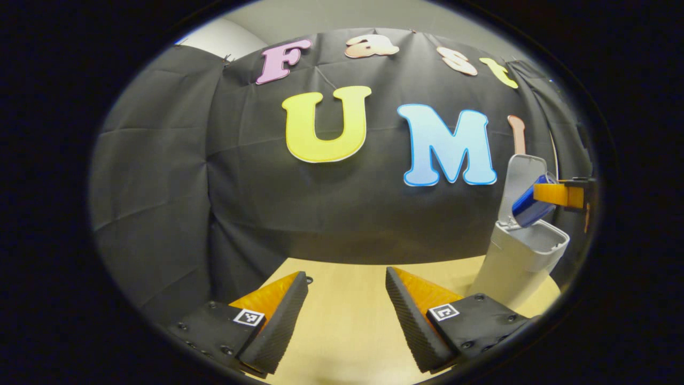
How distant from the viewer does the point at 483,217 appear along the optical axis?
481 mm

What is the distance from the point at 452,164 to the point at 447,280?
0.465 metres

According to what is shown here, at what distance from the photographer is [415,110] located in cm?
48.3

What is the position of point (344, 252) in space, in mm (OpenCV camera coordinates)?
(13, 246, 624)

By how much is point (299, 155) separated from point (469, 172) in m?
0.621

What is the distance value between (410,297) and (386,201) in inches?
19.24

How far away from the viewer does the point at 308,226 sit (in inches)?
24.69

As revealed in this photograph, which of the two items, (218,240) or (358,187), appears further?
(218,240)

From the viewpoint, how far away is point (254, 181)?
2.092 feet

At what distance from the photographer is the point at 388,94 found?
1.620 feet

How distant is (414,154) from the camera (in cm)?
51.0

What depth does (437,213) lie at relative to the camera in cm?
53.5

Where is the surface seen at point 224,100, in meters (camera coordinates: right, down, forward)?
(-0.627, -0.581, 0.615)

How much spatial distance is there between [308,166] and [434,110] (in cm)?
51.2

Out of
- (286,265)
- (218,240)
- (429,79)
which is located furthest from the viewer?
(218,240)

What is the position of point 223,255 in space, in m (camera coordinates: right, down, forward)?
(-0.689, 0.394, 0.763)

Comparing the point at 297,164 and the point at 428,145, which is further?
the point at 297,164

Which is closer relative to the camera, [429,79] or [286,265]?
[429,79]

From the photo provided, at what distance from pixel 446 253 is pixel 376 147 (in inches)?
21.16

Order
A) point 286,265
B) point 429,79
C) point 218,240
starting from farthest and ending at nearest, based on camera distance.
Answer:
point 218,240 → point 286,265 → point 429,79

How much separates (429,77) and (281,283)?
0.792 m

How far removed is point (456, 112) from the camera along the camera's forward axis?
45.2cm

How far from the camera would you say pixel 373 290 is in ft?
1.610
